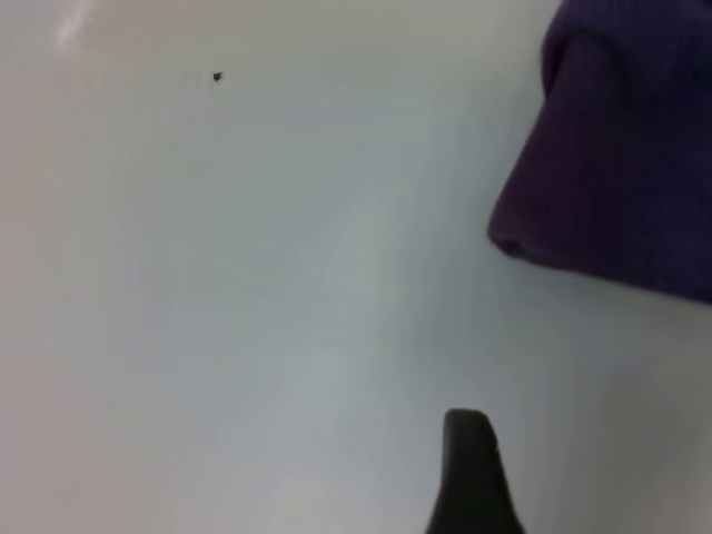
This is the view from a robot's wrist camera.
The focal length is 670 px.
what depth is point [148, 160] at
Answer in metres. Leave out the unit.

0.297

What's the distance to point [87, 218] from the camera position (metres)? Leave out the unit.

0.300

what is distance of point [496, 51] to the camera
Answer in metres. Leave out the unit.

0.286

